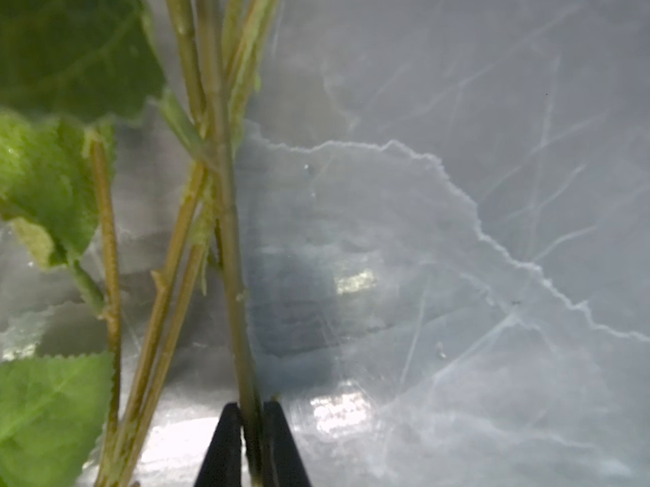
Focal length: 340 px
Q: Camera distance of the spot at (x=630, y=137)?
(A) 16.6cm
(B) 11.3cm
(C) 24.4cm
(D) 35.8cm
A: B
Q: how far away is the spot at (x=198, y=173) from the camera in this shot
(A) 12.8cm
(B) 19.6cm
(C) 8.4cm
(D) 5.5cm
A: C
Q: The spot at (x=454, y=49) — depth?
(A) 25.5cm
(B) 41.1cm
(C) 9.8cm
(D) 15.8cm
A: C
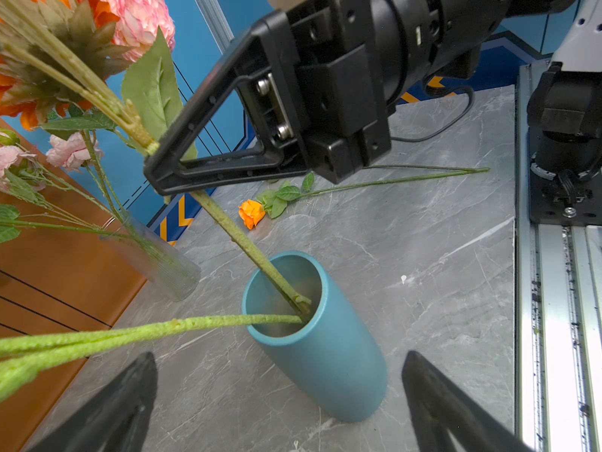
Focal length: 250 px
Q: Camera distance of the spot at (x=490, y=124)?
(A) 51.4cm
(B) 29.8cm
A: A
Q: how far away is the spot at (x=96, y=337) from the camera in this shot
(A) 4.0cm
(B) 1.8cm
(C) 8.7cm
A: C
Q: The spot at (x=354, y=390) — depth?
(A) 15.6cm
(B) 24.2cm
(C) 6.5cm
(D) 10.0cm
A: B
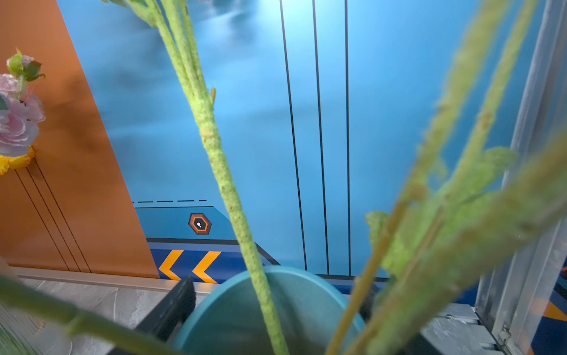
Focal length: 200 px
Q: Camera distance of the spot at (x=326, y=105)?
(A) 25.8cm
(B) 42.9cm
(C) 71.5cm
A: A
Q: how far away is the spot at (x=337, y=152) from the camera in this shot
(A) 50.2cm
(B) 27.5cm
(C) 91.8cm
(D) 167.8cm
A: B
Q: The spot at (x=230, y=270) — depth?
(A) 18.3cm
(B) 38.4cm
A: B
